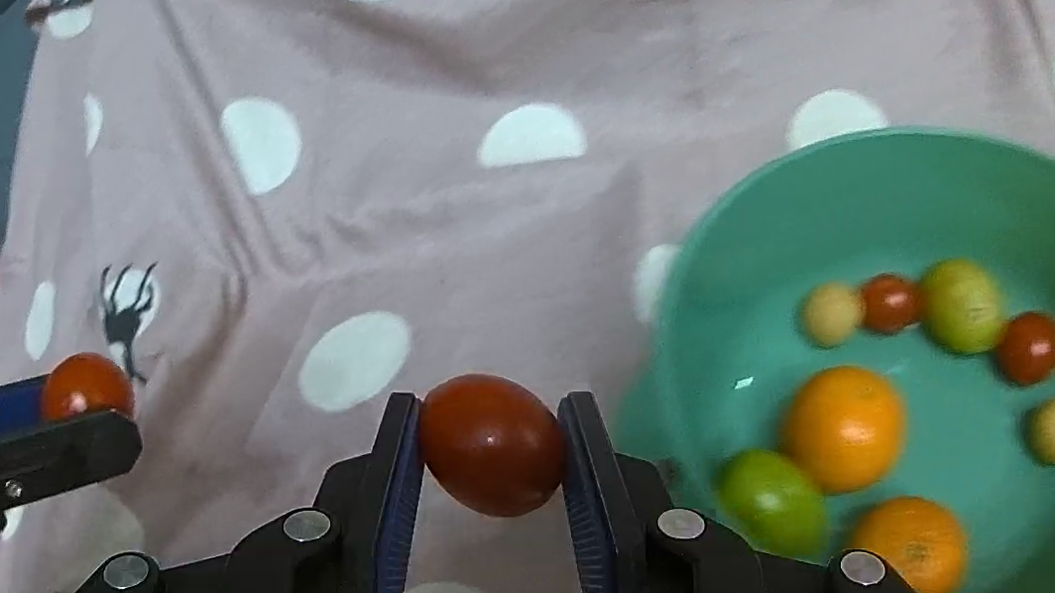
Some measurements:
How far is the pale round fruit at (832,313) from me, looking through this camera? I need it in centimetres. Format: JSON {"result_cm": 23}
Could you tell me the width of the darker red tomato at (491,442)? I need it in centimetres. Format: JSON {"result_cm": 3}
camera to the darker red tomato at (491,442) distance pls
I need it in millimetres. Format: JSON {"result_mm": 108}
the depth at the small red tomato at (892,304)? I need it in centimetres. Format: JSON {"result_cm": 22}
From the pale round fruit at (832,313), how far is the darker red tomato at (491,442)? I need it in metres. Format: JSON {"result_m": 0.19}
